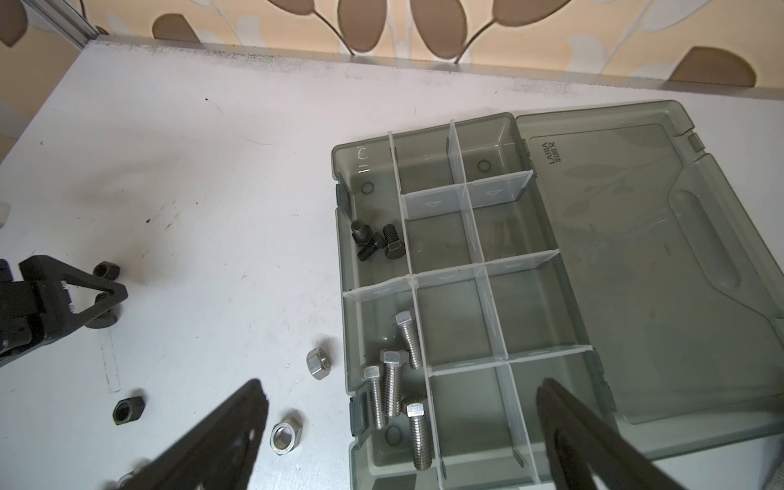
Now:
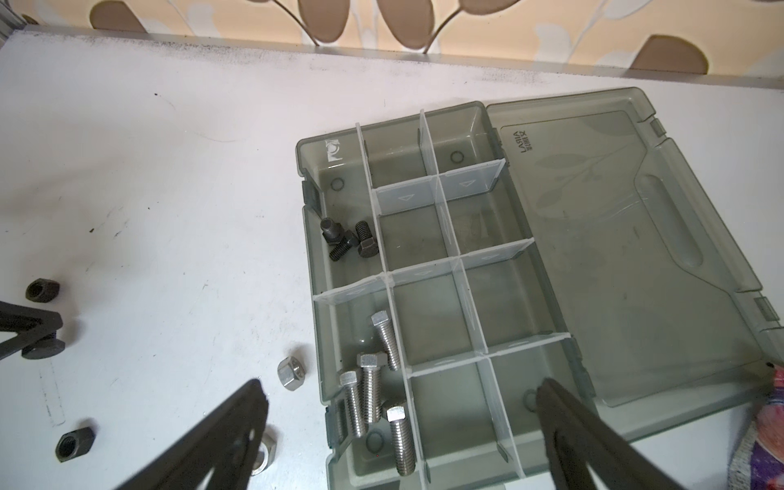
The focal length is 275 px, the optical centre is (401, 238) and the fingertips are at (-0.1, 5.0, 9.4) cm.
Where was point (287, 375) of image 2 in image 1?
[315, 364]
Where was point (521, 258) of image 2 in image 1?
[545, 269]
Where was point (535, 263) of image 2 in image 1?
[559, 274]
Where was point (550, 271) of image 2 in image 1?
[574, 283]
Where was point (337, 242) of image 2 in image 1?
[365, 243]
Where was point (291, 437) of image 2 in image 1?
[316, 423]
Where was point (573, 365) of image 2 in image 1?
[594, 378]
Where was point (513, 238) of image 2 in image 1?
[537, 248]
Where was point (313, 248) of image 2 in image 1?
[344, 248]
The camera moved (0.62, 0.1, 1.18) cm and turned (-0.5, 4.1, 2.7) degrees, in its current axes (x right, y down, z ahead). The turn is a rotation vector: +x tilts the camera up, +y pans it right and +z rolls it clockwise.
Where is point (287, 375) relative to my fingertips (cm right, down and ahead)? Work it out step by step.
Same point in image 1: (315, 364)
Lens distortion: small
Corrected for the turn = (315, 364) rotated by (0.5, -4.1, -2.7) degrees = (299, 369)
Disparity in x = 299 - 287 = 12 px
Pixels from centre = 299 - 401 = -102 px
Depth = (focal length * move right - pixels from centre * move ahead) / disparity = (275 * 0.62 - (-102) * 1.18) / 12 = (170.5 - (-120.36)) / 12 = 290.86 / 12 = 24.2 cm
Right of the camera ~ -10.1 cm
Down from the camera ~ 11.3 cm
Offset = (right, down, depth) - fingertips = (-10.1, 11.3, 24.2) - (-0.1, 5.0, 9.4) = (-10.0, 6.3, 14.8) cm
Is that point where the fingertips would close? no
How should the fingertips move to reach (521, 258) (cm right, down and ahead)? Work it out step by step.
Same point in image 1: (545, 269)
Lens distortion: small
Corrected for the turn = (545, 269) rotated by (0.5, -4.1, -2.7) degrees = (522, 259)
Disparity in x = 522 - 521 = 1 px, too small to triangulate
Estimated depth ~ 26.3 cm
Right of the camera = (x - centre x) * depth / focal length = (521 - 401) * 26.3 / 275 = 11.5 cm
Down from the camera = (y - centre y) * depth / focal length = (258 - 238) * 26.3 / 275 = 1.9 cm
Offset = (right, down, depth) - fingertips = (11.5, 1.9, 26.3) - (-0.1, 5.0, 9.4) = (11.6, -3.1, 16.9) cm
Is that point where the fingertips would close? no
